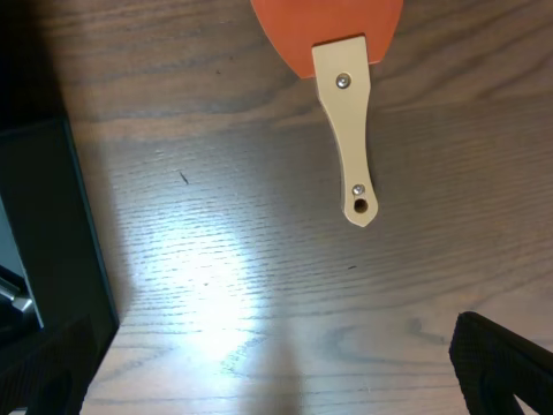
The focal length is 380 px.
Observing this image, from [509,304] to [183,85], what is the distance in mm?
322

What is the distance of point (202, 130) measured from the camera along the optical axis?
0.263 m

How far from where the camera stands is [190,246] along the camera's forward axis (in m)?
0.294

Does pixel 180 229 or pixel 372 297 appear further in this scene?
pixel 372 297

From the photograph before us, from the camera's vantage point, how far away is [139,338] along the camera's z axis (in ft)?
1.065

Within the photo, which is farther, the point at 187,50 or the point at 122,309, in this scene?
the point at 122,309

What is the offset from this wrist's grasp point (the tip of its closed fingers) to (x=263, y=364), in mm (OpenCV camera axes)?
(-10, 108, 245)

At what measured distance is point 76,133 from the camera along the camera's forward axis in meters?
0.261

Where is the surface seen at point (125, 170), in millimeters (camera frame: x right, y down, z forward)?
(-111, -27, 271)

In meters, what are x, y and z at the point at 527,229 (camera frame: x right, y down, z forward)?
(0.200, 0.018, 0.300)

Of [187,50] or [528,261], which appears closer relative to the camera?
[187,50]

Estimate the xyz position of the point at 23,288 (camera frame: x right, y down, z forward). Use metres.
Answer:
(-0.206, 0.066, 0.299)

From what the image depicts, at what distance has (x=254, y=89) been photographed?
25.4cm

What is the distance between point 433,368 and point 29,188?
0.358m

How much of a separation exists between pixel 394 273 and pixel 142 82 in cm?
24.1

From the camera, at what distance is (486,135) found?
0.889ft

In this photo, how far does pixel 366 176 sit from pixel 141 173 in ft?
0.534

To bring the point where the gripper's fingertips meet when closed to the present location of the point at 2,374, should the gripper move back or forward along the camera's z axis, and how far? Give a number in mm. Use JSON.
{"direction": "back", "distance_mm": 31}

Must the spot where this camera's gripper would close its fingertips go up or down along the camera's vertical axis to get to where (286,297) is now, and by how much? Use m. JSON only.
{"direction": "down", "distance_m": 0.041}

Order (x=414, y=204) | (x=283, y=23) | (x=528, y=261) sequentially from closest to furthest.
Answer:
(x=283, y=23), (x=414, y=204), (x=528, y=261)

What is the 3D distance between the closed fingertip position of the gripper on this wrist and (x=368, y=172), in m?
0.188

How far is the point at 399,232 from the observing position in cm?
29.6

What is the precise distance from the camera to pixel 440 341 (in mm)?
337

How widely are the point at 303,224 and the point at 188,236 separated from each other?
90mm

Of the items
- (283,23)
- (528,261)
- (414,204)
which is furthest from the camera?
(528,261)

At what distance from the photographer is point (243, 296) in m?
0.312

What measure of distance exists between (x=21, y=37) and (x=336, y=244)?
26.3cm
